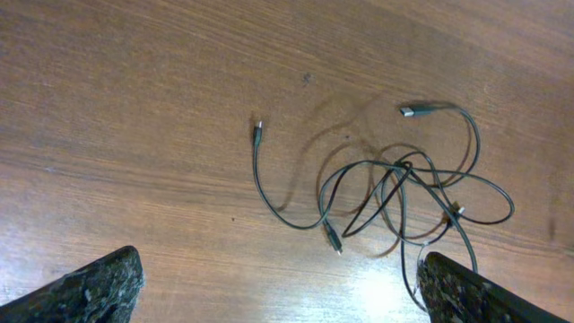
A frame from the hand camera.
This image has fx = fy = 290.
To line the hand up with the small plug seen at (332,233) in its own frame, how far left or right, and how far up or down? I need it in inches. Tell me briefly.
It's 2.2in right and 6.6in down.
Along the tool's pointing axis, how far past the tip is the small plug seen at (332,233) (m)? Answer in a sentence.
Projected onto the approach axis, the distance from the fingertips to the small plug seen at (332,233) comes to 0.214m.
